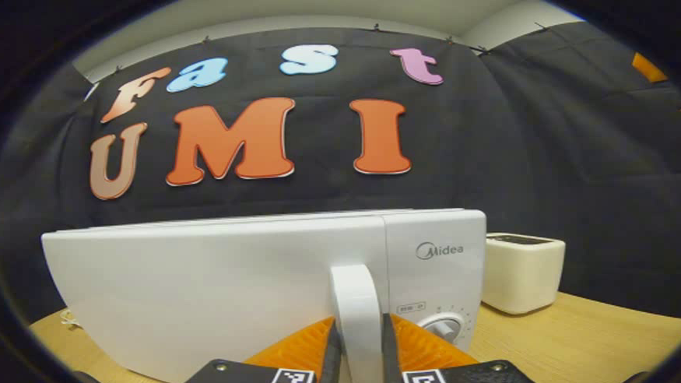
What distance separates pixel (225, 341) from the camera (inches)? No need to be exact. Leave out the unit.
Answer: 5
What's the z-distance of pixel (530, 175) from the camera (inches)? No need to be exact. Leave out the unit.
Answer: 27
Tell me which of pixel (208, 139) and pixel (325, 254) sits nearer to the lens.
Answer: pixel (325, 254)
